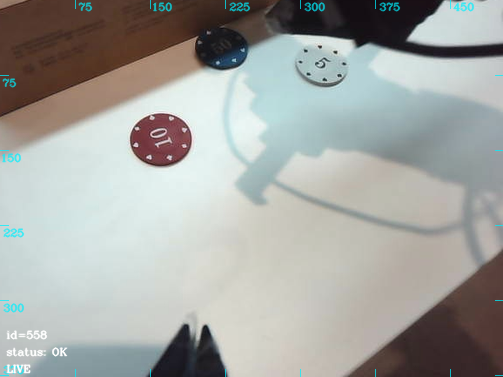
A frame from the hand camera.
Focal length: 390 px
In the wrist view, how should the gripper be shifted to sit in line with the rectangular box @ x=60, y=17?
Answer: left: 89 mm, then up: 52 mm
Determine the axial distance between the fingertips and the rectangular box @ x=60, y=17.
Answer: approx. 175 mm
